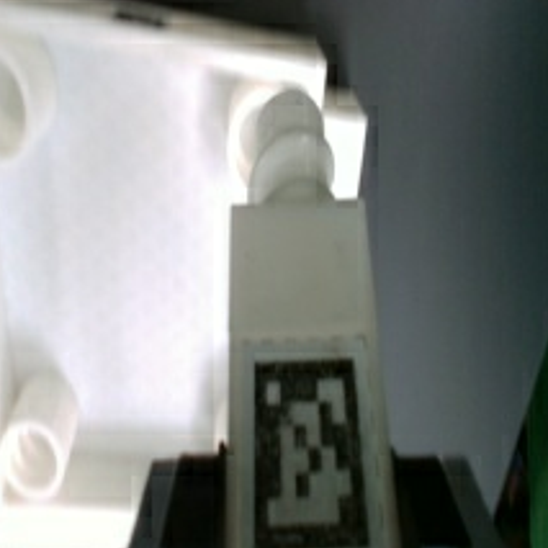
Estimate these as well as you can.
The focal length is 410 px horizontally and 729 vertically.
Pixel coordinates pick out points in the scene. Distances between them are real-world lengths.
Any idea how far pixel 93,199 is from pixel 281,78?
10.4 cm.

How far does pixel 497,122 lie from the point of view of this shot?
22.1 cm.

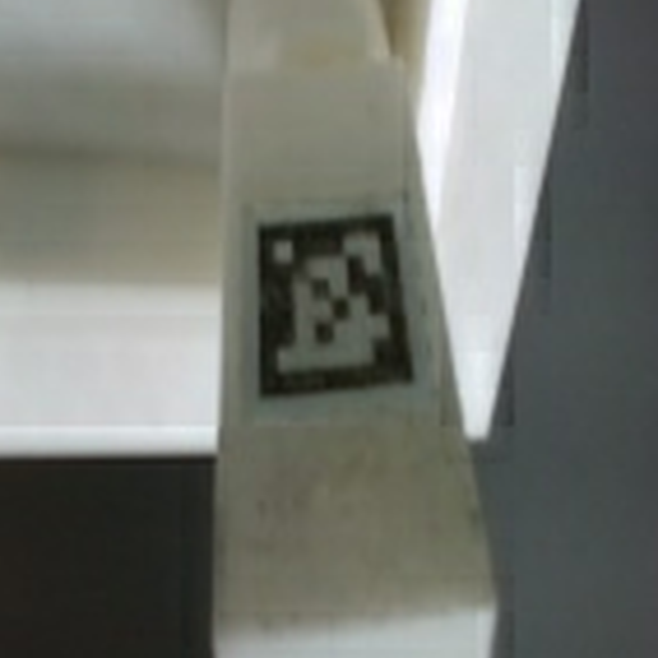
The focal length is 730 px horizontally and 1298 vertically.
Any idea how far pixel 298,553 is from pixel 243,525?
0.7 cm.

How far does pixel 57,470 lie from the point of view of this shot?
19.8 cm.

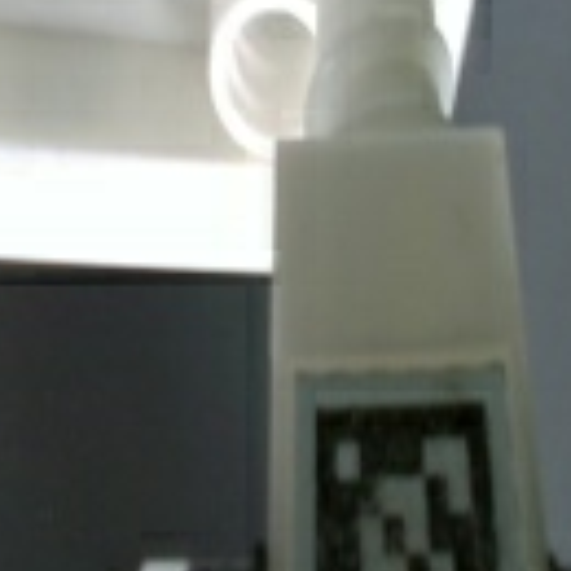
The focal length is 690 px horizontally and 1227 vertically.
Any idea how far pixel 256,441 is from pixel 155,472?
4.5 cm.

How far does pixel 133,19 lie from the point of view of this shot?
19.9 cm.

